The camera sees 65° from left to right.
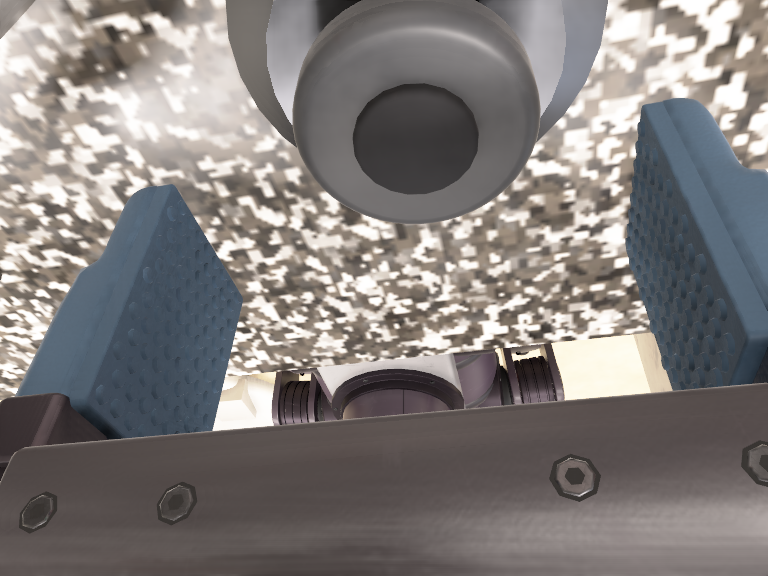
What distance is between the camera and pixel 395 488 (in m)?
0.064

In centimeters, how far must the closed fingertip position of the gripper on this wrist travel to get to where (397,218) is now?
2.4

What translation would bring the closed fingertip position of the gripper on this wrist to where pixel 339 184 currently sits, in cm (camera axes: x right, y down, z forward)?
(-1.6, -1.0, 1.6)

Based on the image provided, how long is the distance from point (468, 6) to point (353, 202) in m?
0.052

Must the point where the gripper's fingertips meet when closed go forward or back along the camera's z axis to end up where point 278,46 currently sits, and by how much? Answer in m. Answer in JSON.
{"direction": "forward", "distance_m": 0.022}

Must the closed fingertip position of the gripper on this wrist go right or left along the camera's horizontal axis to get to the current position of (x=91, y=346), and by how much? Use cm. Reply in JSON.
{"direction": "left", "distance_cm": 5.3}

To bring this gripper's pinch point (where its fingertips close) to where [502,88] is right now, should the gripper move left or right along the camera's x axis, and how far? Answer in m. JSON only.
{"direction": "right", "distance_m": 0.019}

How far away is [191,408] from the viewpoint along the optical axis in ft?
0.395

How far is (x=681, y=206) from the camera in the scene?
9.3 cm

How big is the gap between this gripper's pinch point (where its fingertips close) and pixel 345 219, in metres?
0.088

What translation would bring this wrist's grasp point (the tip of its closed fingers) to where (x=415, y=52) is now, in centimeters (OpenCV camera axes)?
(0.1, -3.1, -1.0)

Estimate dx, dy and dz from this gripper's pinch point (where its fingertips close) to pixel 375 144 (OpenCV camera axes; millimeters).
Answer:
(-7, -16, 1)

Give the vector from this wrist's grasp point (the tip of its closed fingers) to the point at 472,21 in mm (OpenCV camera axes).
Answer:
(12, -37, -12)

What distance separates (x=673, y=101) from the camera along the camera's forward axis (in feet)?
0.346

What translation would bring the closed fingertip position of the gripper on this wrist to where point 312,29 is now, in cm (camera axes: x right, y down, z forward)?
(-2.3, -4.8, 1.9)

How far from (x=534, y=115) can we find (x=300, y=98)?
51mm

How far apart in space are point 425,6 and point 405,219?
5.2 cm

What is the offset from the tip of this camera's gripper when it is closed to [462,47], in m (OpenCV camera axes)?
(0.010, -0.032, -0.011)

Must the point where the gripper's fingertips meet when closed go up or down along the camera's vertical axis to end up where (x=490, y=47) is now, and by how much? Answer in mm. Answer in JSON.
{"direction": "up", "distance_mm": 32}

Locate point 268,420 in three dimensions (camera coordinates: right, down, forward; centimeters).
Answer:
(-38.5, 44.1, 201.9)
